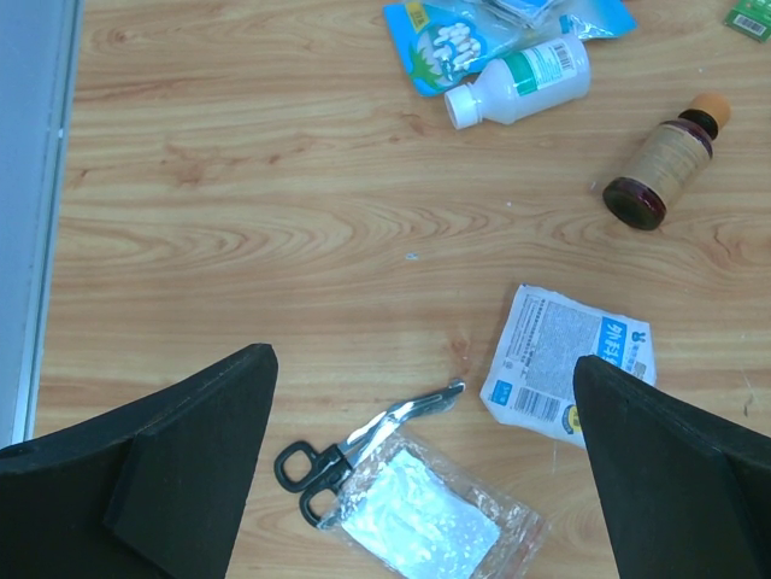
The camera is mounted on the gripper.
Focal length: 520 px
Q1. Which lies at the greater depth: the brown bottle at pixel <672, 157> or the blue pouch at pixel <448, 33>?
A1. blue pouch

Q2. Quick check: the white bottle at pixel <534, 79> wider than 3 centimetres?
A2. Yes

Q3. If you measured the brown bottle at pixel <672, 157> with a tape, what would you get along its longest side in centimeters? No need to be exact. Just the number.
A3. 11

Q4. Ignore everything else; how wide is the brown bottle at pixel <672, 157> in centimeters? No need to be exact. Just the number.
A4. 4

